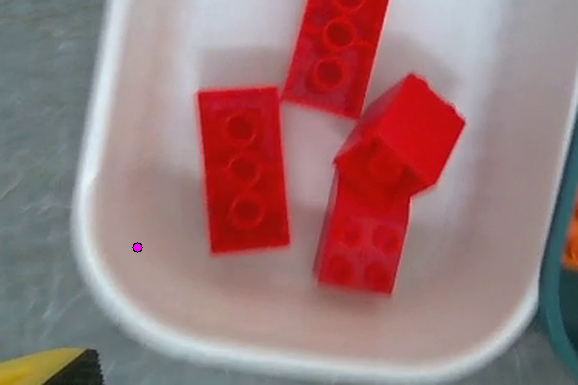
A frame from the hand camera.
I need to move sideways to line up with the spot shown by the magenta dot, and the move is 81 mm left.
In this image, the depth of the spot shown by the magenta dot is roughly 227 mm.
